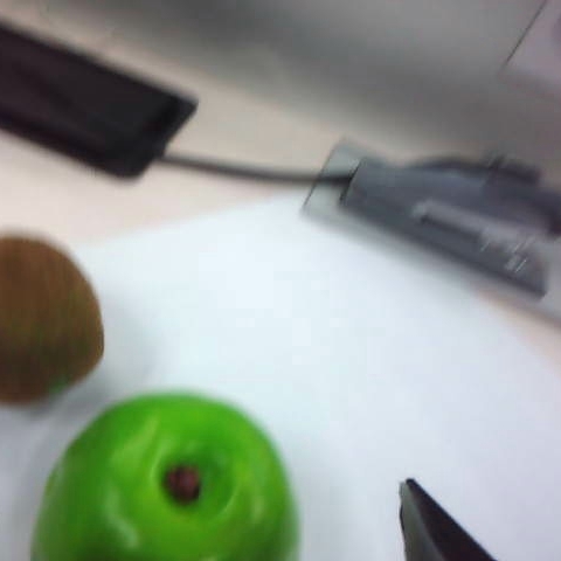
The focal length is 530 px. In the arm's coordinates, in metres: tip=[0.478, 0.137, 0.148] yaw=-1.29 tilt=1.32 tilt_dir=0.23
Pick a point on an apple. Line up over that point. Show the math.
Apple: pixel (167, 485)
Spot straight below the gripper: (165, 556)
Error right in the image ~ -0.002 m
Error up in the image ~ 0.016 m
Image right, in the arm's axes = (cos(yaw), sin(yaw)) = (cos(-1.29), sin(-1.29)) = (0.277, -0.961)
Image up, in the arm's axes = (-sin(yaw), cos(yaw)) = (0.961, 0.277)
Move = error right * image right + error up * image up = -0.002 * (0.277, -0.961) + 0.016 * (0.961, 0.277) = (0.015, 0.006) m
New position = tip + move = (0.478, 0.137) + (0.015, 0.006) = (0.493, 0.143) m
Distance to move = sqrt(0.015**2 + 0.006**2) = 0.016 m
Lined up before moving (within 0.02 m)? 0.016 < 0.02, so yes
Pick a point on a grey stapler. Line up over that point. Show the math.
Grey stapler: pixel (469, 221)
Spot straight below the gripper: (165, 556)
Error right in the image ~ 0.162 m
Error up in the image ~ 0.211 m
Image right, in the arm's axes = (cos(yaw), sin(yaw)) = (cos(-1.29), sin(-1.29)) = (0.277, -0.961)
Image up, in the arm's axes = (-sin(yaw), cos(yaw)) = (0.961, 0.277)
Move = error right * image right + error up * image up = 0.162 * (0.277, -0.961) + 0.211 * (0.961, 0.277) = (0.248, -0.097) m
New position = tip + move = (0.478, 0.137) + (0.248, -0.097) = (0.726, 0.040) m
Distance to move = sqrt(0.248**2 + (-0.097)**2) = 0.266 m
Lined up before moving (within 0.02 m)? 0.266 >= 0.02, so no
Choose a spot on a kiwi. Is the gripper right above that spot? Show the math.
Kiwi: pixel (16, 314)
Spot straight below the gripper: (165, 556)
Error right in the image ~ -0.060 m
Error up in the image ~ 0.079 m
Image right, in the arm's axes = (cos(yaw), sin(yaw)) = (cos(-1.29), sin(-1.29)) = (0.277, -0.961)
Image up, in the arm's axes = (-sin(yaw), cos(yaw)) = (0.961, 0.277)
Move = error right * image right + error up * image up = -0.060 * (0.277, -0.961) + 0.079 * (0.961, 0.277) = (0.059, 0.080) m
New position = tip + move = (0.478, 0.137) + (0.059, 0.080) = (0.537, 0.217) m
Distance to move = sqrt(0.059**2 + 0.080**2) = 0.099 m
Lined up (within 0.02 m)? 0.099 >= 0.02, so no
